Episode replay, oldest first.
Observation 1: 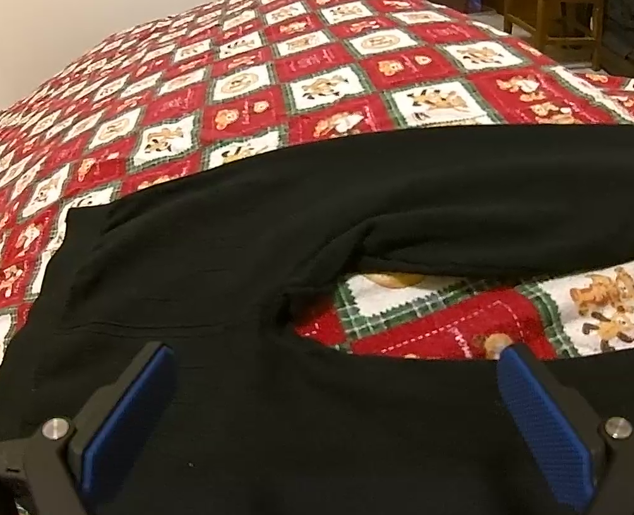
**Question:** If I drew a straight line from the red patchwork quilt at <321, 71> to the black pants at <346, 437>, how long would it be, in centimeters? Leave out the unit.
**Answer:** 41

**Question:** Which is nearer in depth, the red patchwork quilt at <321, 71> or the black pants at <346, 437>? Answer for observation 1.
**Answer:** black pants

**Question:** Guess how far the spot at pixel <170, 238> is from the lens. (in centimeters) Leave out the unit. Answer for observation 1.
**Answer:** 29

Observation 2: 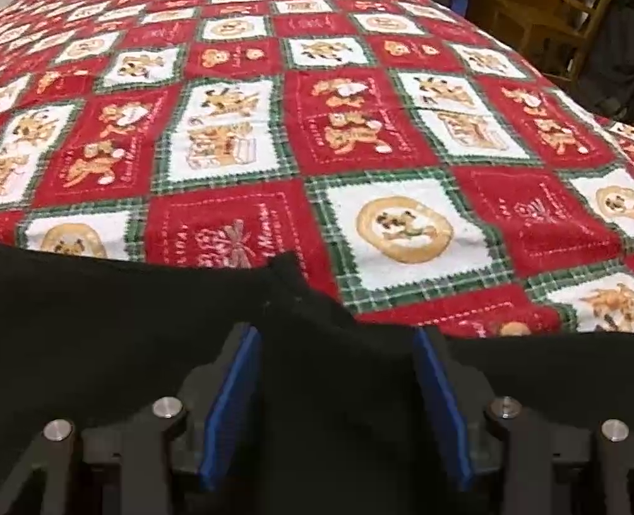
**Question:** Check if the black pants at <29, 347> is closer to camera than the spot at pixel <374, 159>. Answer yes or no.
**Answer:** yes

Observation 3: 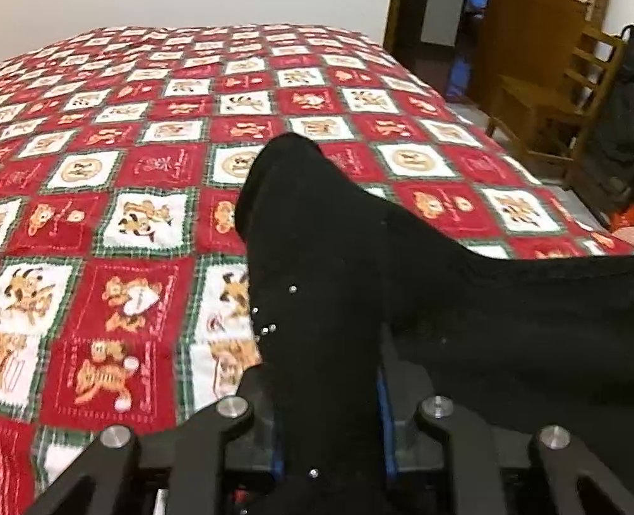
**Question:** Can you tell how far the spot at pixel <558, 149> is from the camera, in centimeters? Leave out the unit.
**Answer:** 171

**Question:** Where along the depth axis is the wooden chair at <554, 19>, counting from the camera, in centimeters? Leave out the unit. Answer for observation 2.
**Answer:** 141

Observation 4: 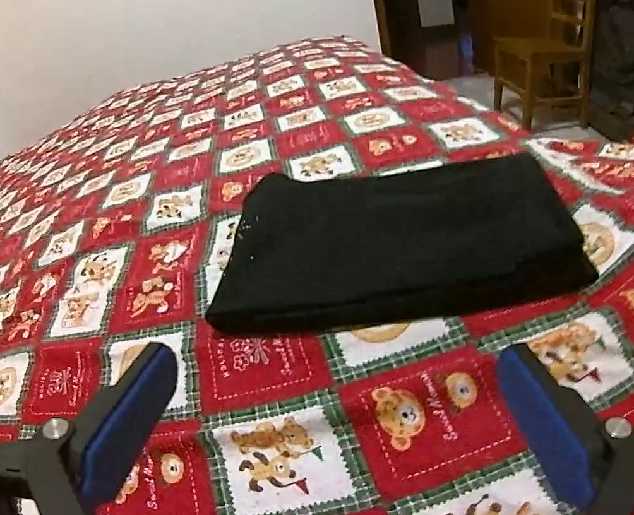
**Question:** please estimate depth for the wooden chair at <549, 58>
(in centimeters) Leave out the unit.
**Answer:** 137

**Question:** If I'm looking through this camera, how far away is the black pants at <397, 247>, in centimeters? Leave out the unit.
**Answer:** 29

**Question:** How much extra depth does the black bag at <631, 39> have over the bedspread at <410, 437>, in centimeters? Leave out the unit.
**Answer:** 83

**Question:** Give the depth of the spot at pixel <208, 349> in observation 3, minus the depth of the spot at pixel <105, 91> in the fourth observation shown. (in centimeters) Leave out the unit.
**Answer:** -160

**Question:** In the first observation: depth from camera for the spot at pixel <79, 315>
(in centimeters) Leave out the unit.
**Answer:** 26

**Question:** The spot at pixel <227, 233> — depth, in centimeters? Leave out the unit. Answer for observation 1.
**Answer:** 28

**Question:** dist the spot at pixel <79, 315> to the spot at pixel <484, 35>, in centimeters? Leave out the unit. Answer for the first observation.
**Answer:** 57

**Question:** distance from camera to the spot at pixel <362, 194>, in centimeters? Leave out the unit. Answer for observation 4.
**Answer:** 35

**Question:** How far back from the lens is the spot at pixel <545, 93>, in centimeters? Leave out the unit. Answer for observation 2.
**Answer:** 35

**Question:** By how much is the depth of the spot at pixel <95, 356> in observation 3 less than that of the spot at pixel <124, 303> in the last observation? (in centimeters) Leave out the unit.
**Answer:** 13

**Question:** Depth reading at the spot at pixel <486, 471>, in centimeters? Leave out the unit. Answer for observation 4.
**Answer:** 18

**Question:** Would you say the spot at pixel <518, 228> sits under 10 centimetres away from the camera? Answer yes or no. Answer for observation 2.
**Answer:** no

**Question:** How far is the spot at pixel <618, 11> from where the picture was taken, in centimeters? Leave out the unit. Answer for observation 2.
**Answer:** 108

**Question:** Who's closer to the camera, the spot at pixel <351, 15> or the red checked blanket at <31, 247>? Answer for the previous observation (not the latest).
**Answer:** red checked blanket at <31, 247>

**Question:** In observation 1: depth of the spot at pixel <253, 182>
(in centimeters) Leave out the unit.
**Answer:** 30

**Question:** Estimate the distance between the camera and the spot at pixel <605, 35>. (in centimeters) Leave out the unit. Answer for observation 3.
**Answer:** 126

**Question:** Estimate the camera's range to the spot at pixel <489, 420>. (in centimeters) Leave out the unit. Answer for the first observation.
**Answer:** 15

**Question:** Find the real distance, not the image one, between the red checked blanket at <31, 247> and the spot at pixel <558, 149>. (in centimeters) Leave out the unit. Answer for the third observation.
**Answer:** 218

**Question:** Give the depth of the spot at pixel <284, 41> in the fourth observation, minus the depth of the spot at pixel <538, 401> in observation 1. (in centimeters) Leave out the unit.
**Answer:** 193

